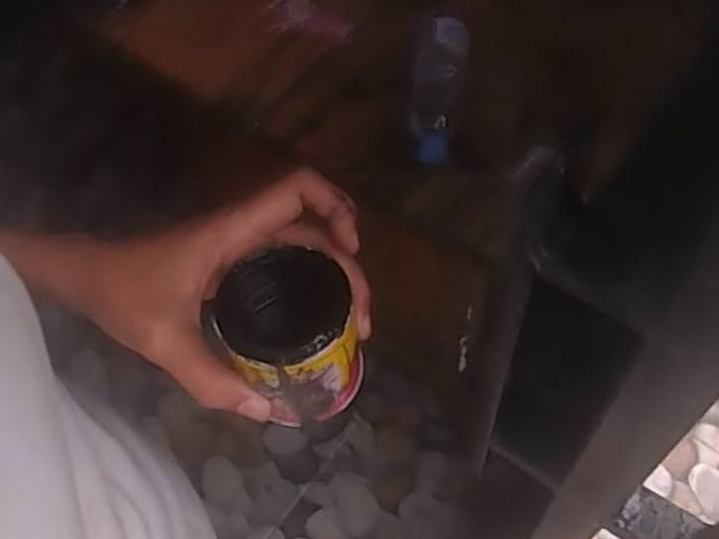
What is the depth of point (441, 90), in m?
0.84
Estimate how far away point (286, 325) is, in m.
0.28
